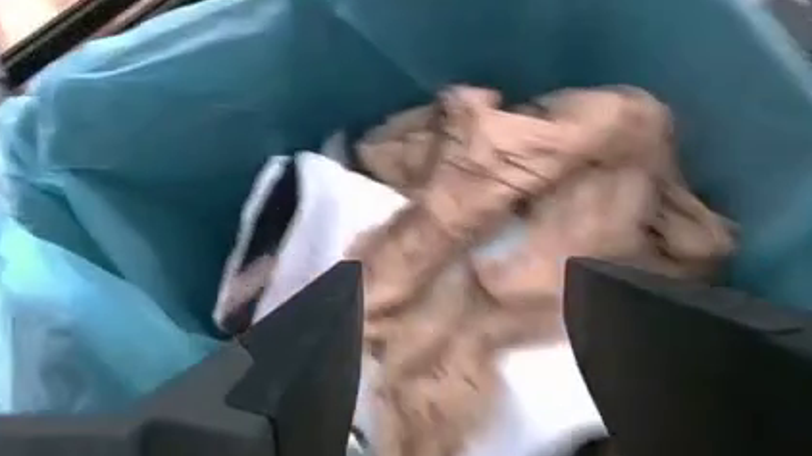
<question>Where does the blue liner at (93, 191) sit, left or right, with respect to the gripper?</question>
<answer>left</answer>
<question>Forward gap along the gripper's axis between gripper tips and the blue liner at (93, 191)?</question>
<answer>7.5cm</answer>
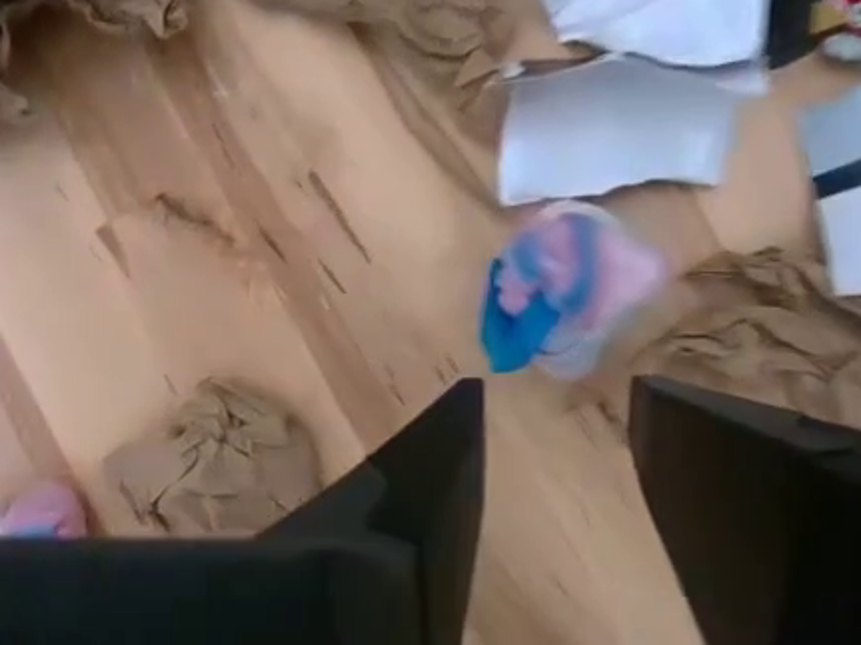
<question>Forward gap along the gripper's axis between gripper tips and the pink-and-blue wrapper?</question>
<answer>6.7cm</answer>
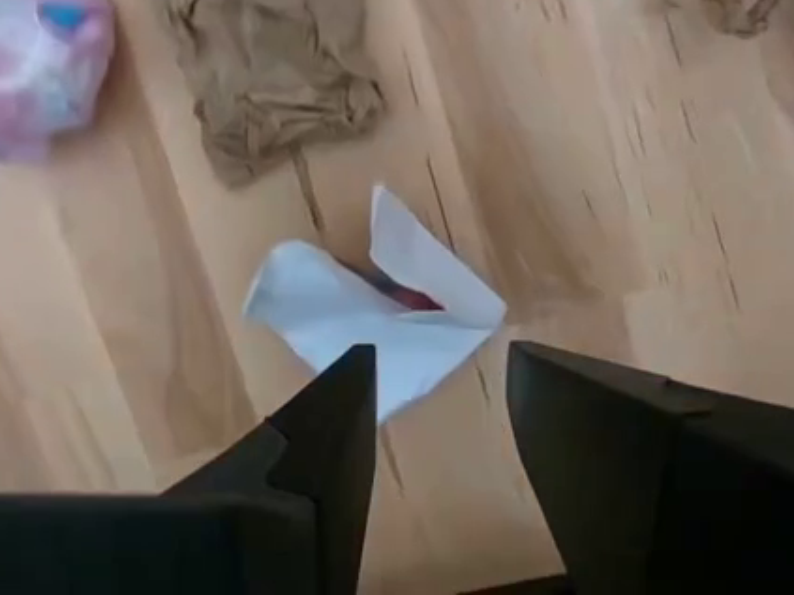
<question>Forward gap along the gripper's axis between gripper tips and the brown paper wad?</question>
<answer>9.4cm</answer>
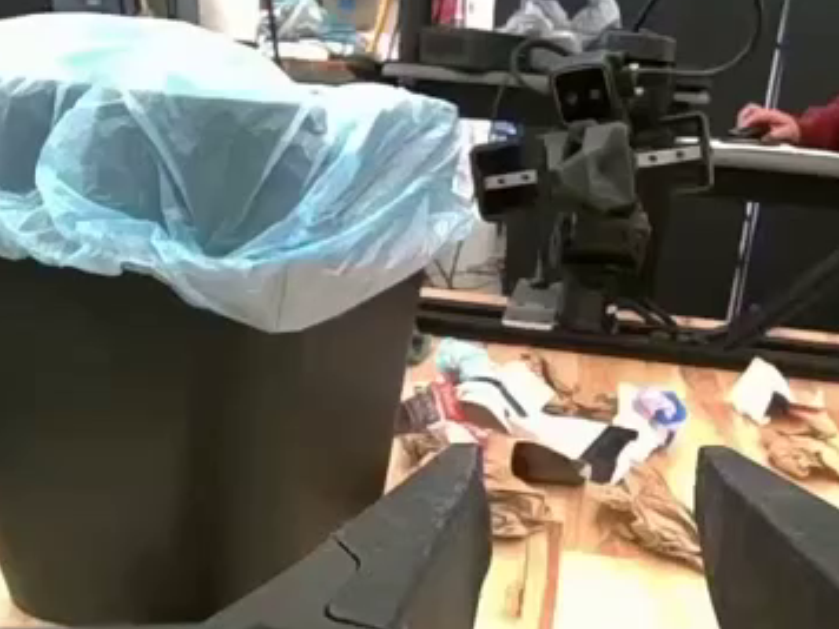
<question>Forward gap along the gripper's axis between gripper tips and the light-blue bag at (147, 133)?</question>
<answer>14.0cm</answer>
